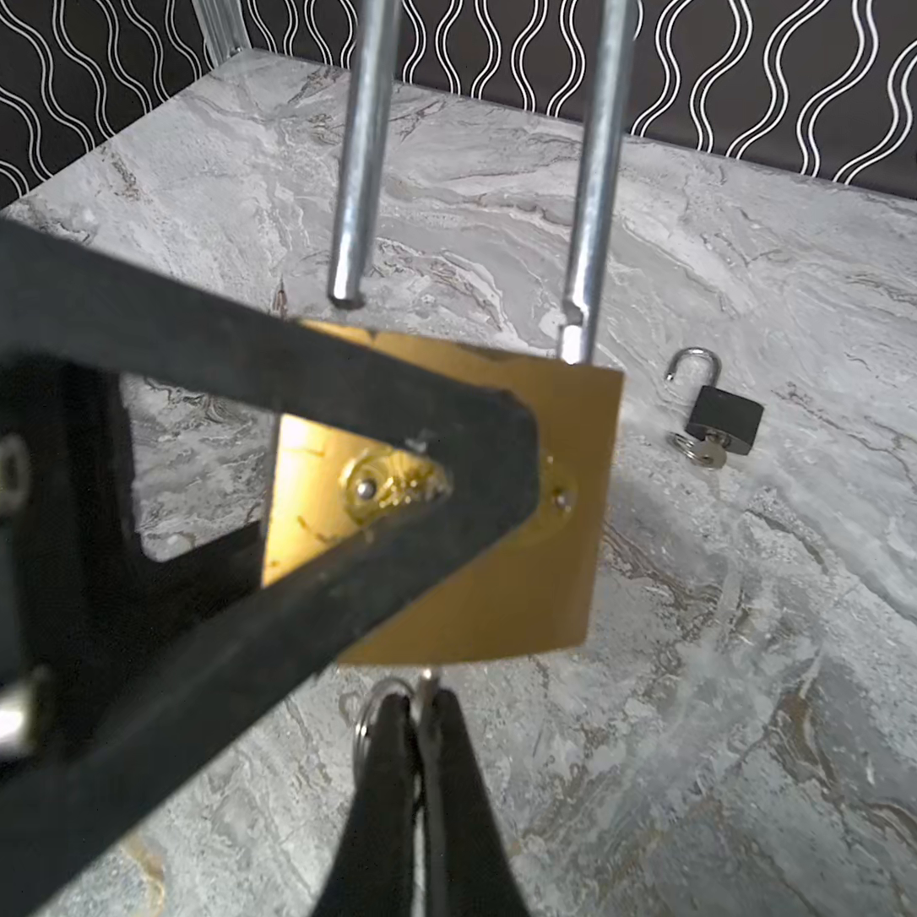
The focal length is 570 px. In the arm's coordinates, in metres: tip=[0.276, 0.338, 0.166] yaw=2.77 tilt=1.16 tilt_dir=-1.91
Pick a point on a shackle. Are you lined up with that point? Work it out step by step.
Shackle: pixel (599, 130)
Going straight down, the gripper lands at: (409, 725)
Error right in the image ~ 0.034 m
Error up in the image ~ 0.062 m
Image right, in the arm's axes = (cos(yaw), sin(yaw)) = (cos(2.77), sin(2.77)) = (-0.932, 0.363)
Image up, in the arm's axes = (-sin(yaw), cos(yaw)) = (-0.363, -0.932)
Move = error right * image right + error up * image up = 0.034 * (-0.932, 0.363) + 0.062 * (-0.363, -0.932) = (-0.054, -0.045) m
Target = tip + move = (0.276, 0.338) + (-0.054, -0.045) = (0.222, 0.293) m
Distance to move = sqrt((-0.054)**2 + (-0.045)**2) = 0.070 m
Lined up (within 0.02 m)? 0.070 >= 0.02, so no
